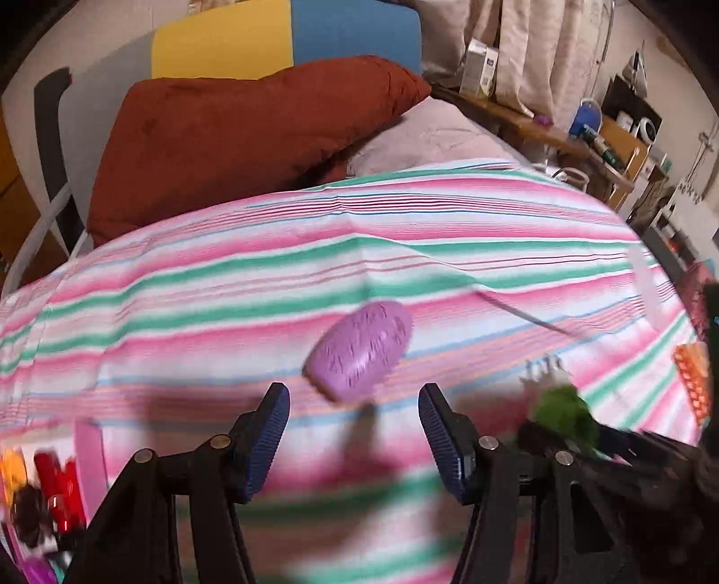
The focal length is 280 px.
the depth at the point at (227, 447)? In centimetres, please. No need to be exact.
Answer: 7
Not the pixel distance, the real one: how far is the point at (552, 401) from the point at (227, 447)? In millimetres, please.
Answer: 168
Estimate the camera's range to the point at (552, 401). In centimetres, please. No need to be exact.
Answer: 13
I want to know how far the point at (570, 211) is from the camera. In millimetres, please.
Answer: 309
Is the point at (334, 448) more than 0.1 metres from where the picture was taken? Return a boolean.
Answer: true
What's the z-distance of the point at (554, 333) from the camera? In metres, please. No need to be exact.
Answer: 0.19
